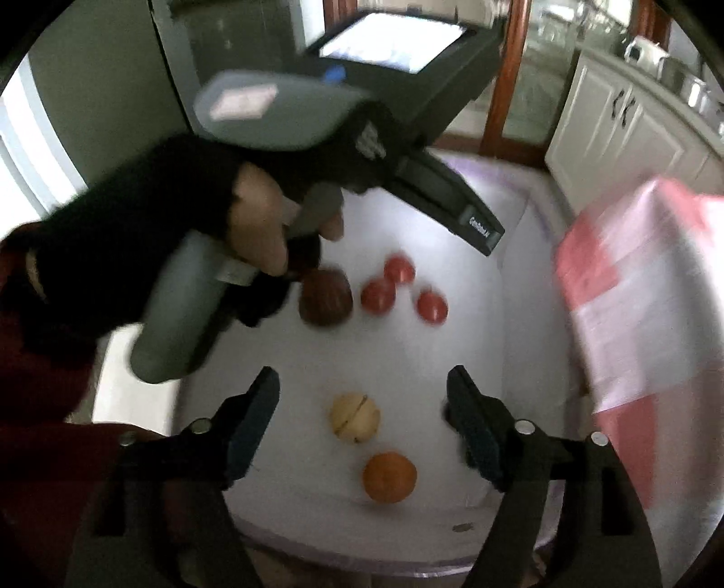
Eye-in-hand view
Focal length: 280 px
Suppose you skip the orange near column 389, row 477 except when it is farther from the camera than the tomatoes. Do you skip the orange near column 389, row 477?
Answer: yes
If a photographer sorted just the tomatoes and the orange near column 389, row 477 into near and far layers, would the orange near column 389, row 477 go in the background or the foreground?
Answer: the foreground
